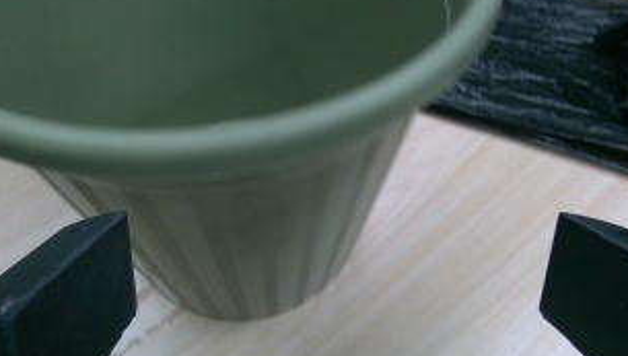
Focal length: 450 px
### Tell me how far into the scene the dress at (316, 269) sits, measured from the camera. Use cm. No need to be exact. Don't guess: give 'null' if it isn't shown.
null

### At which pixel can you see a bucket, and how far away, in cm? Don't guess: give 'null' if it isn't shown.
(256, 208), 15 cm

